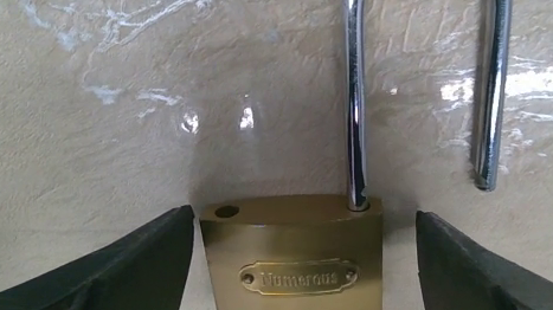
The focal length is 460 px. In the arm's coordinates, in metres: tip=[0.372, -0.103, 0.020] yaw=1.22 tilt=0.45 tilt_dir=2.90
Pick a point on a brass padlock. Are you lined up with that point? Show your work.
Brass padlock: pixel (294, 262)
Where the gripper would land: (303, 217)
Offset right in the image ≈ -0.002 m
Offset up in the image ≈ -0.011 m
Image right, in the arm's axes = (cos(yaw), sin(yaw)) = (cos(1.22), sin(1.22)) = (0.344, 0.939)
Image up, in the arm's axes = (-sin(yaw), cos(yaw)) = (-0.939, 0.344)
Move = offset right * image right + offset up * image up = -0.002 * (0.344, 0.939) + (-0.011) * (-0.939, 0.344) = (0.010, -0.006) m
New position = tip + move = (0.372, -0.103) + (0.010, -0.006) = (0.382, -0.109) m
Distance to move = sqrt(0.010^2 + (-0.006)^2) = 0.012 m
Lined up (within 0.02 m)? 0.012 < 0.02, so yes
